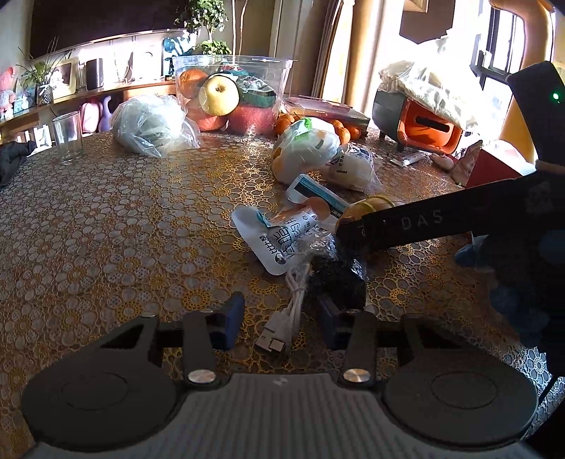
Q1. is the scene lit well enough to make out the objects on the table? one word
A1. yes

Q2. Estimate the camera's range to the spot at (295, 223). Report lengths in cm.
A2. Measured from the camera, the spot at (295, 223) is 22.1 cm away.

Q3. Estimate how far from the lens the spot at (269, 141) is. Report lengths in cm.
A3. Measured from the camera, the spot at (269, 141) is 44.1 cm away.

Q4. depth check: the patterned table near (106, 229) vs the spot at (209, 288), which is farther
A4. Comparing the patterned table near (106, 229) with the spot at (209, 288), the object at greater depth is the patterned table near (106, 229).

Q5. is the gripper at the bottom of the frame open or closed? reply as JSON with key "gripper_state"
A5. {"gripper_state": "open"}

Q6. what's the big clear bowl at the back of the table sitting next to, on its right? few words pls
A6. some orange fruit

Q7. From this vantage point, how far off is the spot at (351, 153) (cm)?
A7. The estimated depth of the spot at (351, 153) from the camera is 29.9 cm.

